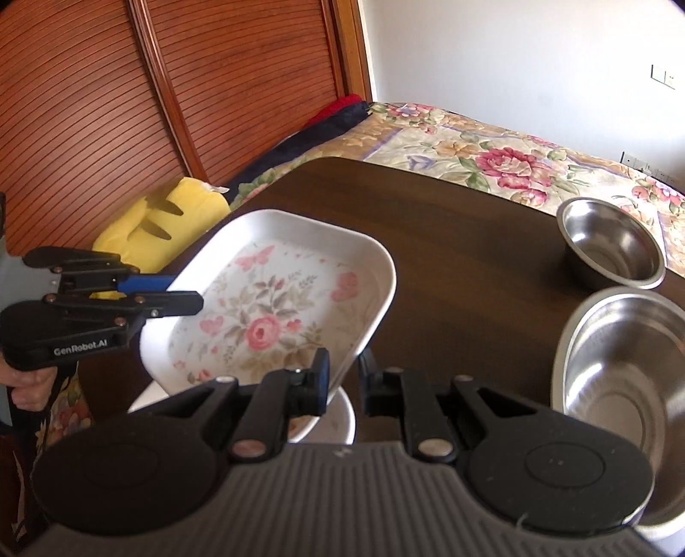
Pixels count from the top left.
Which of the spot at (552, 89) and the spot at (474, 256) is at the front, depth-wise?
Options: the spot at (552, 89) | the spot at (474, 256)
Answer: the spot at (474, 256)
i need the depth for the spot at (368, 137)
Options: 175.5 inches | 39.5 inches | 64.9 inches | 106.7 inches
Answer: 39.5 inches
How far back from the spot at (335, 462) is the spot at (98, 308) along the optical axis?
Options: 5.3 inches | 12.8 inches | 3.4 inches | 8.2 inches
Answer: 3.4 inches
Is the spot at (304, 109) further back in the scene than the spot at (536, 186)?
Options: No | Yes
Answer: Yes
